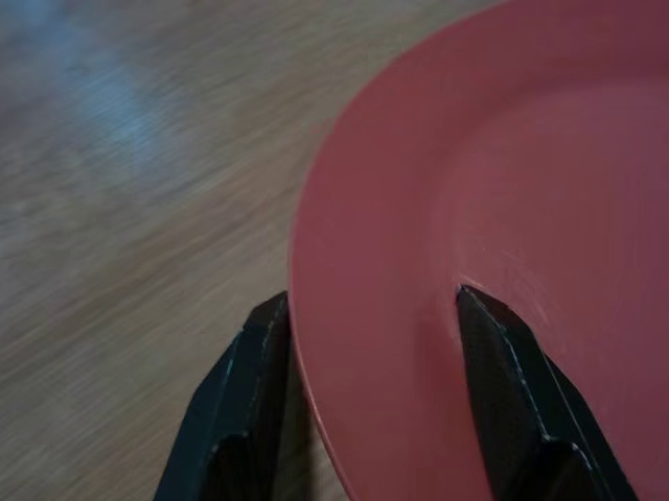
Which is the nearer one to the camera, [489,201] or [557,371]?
[557,371]

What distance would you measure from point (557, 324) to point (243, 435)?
0.08m

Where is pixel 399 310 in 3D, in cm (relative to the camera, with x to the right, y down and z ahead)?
(1.5, 1.5, 10.6)

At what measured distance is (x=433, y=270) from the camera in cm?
11.6

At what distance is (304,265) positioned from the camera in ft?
0.33

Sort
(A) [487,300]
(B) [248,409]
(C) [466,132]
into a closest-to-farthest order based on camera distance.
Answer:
1. (B) [248,409]
2. (A) [487,300]
3. (C) [466,132]

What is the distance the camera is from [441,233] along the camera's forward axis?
12.3 centimetres

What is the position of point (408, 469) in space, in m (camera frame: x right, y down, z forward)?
(0.013, 0.042, 0.082)

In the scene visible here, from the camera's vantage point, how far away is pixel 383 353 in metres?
0.10

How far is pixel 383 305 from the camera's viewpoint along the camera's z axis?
0.10 m

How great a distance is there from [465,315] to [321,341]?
0.04 metres

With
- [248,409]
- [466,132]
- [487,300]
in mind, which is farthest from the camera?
[466,132]

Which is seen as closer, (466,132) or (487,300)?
(487,300)

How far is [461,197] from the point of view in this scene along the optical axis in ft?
0.42

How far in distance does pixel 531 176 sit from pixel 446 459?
8.8 centimetres

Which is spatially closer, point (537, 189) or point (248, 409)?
point (248, 409)

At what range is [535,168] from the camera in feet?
0.43

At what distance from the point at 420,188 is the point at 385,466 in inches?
3.06

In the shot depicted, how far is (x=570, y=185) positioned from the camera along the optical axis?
128mm

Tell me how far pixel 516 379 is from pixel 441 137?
0.08m

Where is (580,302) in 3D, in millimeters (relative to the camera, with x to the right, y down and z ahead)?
(63, 13, 110)

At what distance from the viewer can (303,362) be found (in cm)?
8.7

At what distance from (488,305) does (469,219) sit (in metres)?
0.04
